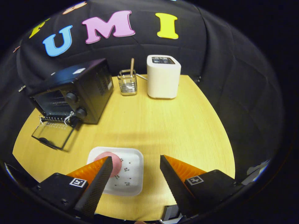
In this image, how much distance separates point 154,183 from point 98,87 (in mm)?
386

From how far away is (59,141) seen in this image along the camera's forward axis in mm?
257

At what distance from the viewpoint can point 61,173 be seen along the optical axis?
17.0cm

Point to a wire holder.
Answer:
(127,82)

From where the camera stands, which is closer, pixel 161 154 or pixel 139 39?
pixel 161 154

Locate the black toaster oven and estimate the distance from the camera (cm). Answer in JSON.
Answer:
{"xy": [77, 90], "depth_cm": 21.9}

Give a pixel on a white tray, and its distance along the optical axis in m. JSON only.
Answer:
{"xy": [133, 174], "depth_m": 0.208}

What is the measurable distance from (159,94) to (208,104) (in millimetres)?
231

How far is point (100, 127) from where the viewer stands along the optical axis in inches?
12.61

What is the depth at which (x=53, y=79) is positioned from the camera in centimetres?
23.3

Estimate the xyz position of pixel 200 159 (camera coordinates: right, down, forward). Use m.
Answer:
(0.150, 0.149, 0.233)

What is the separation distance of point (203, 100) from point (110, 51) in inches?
26.92

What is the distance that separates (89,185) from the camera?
53mm

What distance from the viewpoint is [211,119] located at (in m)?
0.341

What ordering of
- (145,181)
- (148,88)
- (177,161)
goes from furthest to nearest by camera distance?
1. (148,88)
2. (145,181)
3. (177,161)

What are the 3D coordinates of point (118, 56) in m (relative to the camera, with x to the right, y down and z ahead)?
(-0.206, -0.463, 0.607)

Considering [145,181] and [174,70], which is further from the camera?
[174,70]

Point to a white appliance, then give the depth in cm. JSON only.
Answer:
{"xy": [163, 77], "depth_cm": 34.1}

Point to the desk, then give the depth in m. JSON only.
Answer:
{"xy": [152, 124], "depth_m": 0.331}

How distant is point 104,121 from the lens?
342mm

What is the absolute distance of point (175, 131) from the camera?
12.15 inches

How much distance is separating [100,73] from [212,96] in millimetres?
892
